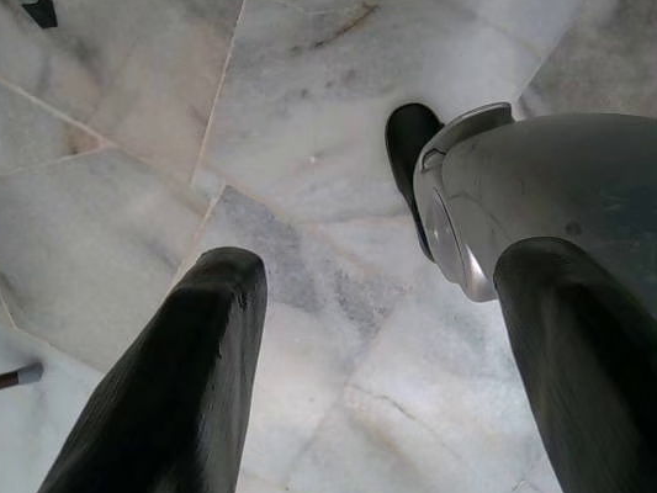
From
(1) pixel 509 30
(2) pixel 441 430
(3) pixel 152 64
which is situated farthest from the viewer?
(2) pixel 441 430

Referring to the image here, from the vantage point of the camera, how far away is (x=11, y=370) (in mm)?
736

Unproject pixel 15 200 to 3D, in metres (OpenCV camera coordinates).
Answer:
(-0.413, -0.061, 0.672)

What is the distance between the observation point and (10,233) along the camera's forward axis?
26.97 inches

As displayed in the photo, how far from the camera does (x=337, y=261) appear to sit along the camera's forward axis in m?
0.633

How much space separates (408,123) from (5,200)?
0.536m

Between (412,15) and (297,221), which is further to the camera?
(297,221)

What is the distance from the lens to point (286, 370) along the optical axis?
0.678m

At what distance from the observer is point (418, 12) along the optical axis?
0.552 m

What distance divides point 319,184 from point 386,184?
81 millimetres

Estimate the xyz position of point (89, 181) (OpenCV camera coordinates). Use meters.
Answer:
(-0.308, -0.084, 0.652)

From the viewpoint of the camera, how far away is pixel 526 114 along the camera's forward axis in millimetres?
562

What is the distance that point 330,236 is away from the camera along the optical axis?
62.6 cm

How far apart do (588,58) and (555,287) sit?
573 millimetres

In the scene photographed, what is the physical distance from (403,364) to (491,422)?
14.2 centimetres

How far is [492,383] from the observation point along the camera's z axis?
2.121 ft

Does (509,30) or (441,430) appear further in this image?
(441,430)

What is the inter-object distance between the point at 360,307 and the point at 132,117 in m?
0.371

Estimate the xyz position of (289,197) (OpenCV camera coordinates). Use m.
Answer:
(-0.049, -0.060, 0.622)

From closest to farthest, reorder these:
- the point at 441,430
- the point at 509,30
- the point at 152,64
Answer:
the point at 509,30 < the point at 152,64 < the point at 441,430

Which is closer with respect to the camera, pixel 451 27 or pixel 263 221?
pixel 451 27

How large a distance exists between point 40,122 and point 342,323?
46.2 cm

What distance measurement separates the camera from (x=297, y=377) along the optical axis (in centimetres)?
67.8
